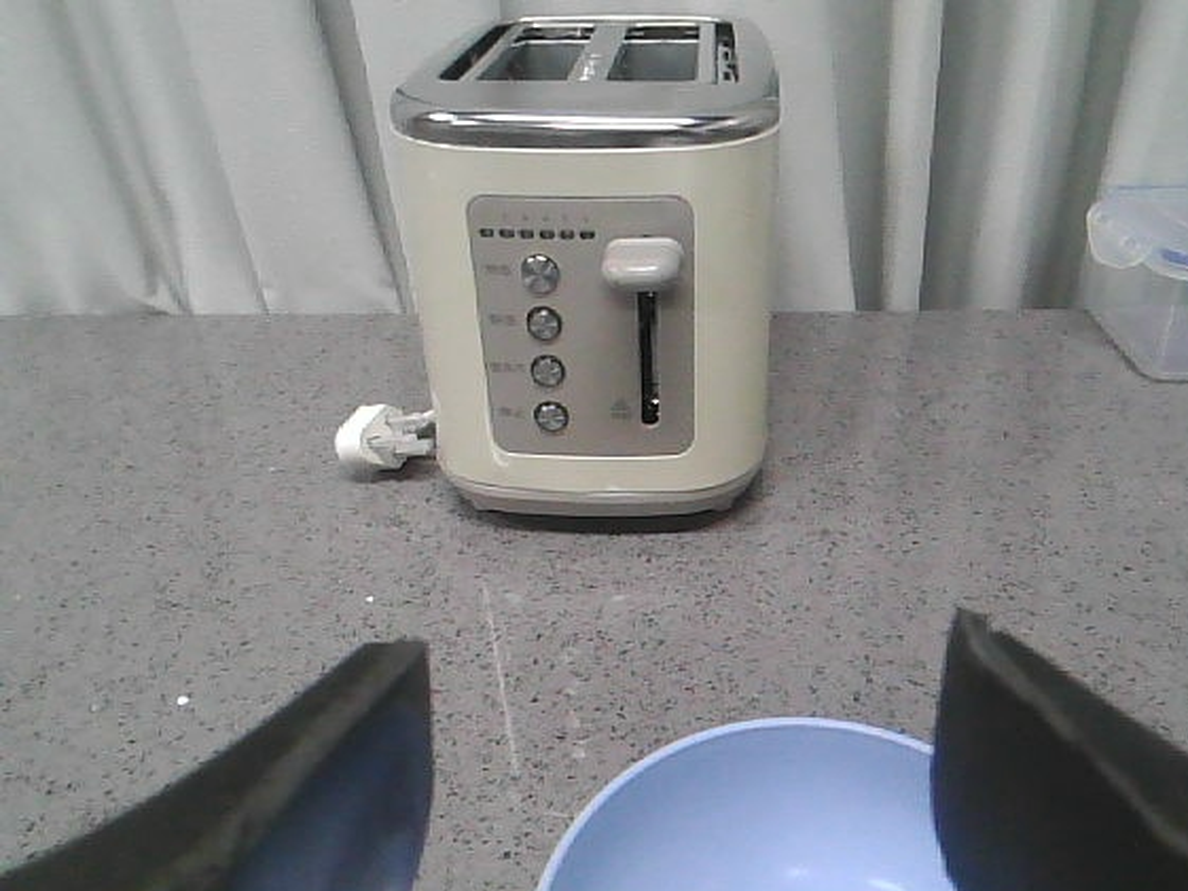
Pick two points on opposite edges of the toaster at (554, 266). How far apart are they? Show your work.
Real size ≈ 14.0 cm
Edges: (411, 266), (769, 266)
Size in the image = 769 - 411 = 358 px
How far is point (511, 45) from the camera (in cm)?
49.8
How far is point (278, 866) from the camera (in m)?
0.076
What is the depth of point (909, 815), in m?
0.285
